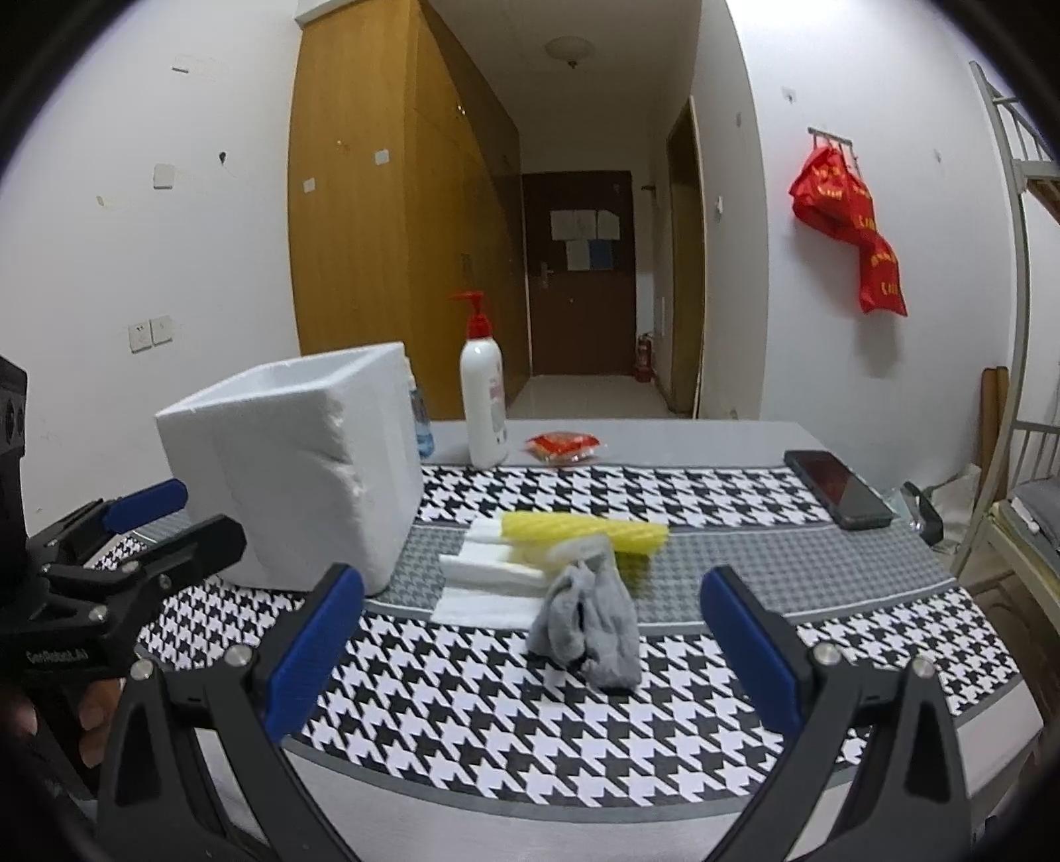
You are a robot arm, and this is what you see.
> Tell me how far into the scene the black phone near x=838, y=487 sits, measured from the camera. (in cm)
34.7cm
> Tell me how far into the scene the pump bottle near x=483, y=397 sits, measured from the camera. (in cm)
43.7cm
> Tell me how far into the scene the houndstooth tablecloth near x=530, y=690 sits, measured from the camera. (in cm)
20.3cm
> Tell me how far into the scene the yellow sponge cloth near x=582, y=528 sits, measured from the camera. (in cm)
26.0cm
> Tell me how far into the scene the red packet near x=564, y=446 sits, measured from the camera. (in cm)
46.0cm
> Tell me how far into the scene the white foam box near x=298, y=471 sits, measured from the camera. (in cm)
23.1cm
